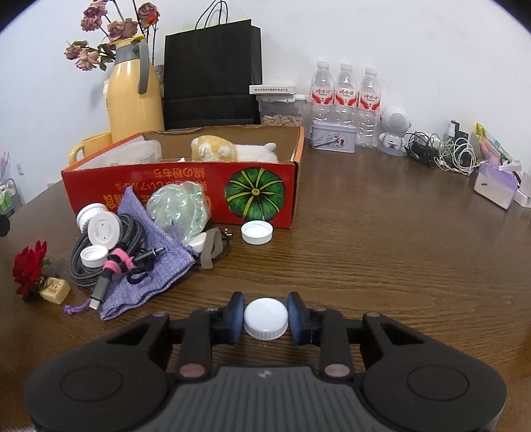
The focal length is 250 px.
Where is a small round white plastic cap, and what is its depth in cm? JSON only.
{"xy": [265, 318], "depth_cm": 12.1}
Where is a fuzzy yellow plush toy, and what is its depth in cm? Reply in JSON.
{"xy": [216, 150], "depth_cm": 28.3}
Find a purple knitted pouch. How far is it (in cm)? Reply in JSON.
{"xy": [146, 276], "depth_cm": 17.2}
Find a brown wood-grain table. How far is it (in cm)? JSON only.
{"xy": [382, 239], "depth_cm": 24.3}
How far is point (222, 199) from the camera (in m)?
0.243
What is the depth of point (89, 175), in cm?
24.6
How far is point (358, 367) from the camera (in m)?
0.118
